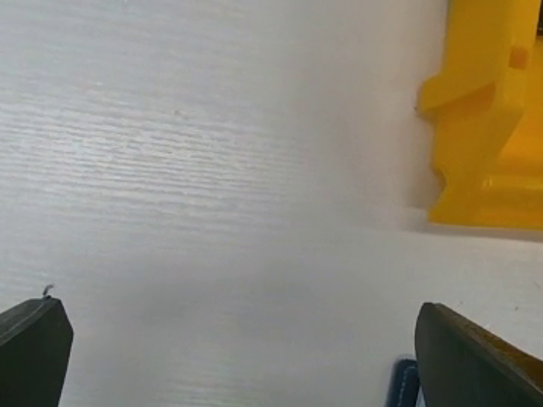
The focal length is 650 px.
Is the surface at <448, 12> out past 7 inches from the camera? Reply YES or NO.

YES

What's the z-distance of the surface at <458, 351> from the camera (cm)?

11.4 centimetres

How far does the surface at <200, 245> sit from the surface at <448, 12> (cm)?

15.5 centimetres

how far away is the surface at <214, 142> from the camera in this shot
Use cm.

27.9 centimetres

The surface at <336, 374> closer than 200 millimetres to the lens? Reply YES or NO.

NO

